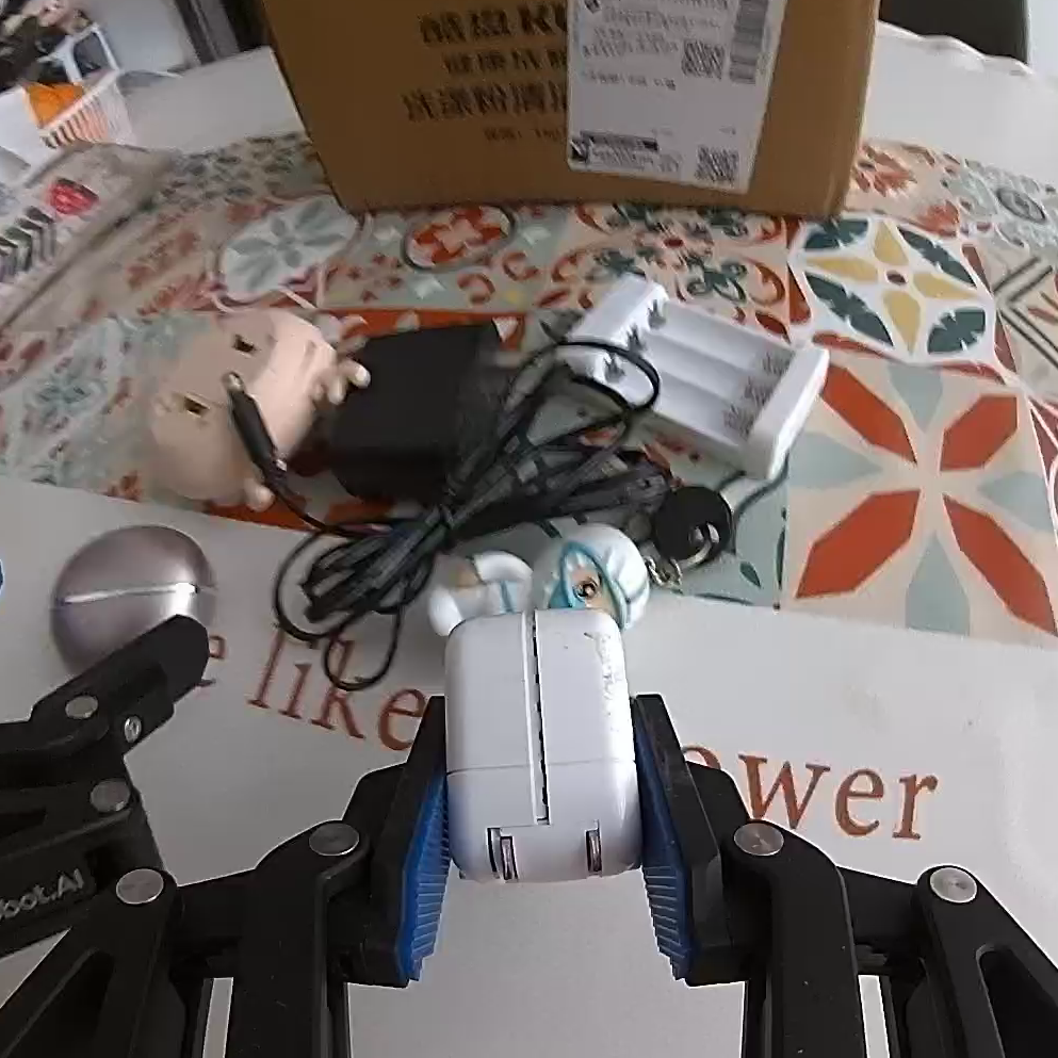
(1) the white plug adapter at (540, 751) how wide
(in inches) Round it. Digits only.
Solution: 1
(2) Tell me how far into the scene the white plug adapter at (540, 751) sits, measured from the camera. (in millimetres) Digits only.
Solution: 92
